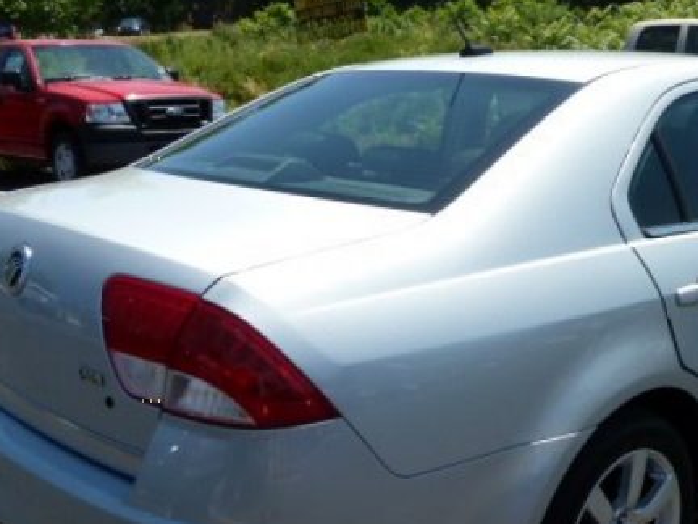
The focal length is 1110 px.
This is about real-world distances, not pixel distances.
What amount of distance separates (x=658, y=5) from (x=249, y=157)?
84.5ft

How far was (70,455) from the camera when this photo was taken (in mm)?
2603

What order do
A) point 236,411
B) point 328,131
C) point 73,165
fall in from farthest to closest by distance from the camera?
point 73,165, point 328,131, point 236,411

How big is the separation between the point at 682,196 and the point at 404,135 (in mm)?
831

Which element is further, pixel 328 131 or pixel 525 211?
pixel 328 131

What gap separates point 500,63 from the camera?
3545mm

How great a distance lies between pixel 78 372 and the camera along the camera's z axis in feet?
8.31

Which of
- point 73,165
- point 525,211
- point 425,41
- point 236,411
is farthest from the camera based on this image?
point 425,41

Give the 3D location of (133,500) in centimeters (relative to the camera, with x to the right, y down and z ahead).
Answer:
(-45, 50, 234)

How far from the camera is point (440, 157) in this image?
298cm

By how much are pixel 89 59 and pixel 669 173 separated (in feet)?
38.3

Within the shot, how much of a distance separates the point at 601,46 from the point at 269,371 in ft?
69.0

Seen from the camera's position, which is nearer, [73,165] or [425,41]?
[73,165]

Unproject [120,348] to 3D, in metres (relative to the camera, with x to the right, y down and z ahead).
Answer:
(-0.48, 0.19, 2.40)

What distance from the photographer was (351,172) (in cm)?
309

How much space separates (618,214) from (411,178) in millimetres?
551

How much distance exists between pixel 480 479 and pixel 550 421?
235mm

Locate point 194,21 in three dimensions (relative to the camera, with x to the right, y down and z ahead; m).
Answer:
(-10.93, -17.15, 81.90)

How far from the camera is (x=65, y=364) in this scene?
8.45 ft

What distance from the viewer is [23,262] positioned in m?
2.75

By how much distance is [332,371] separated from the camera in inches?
88.0

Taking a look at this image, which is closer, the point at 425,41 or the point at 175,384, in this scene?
the point at 175,384

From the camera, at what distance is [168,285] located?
2363 millimetres
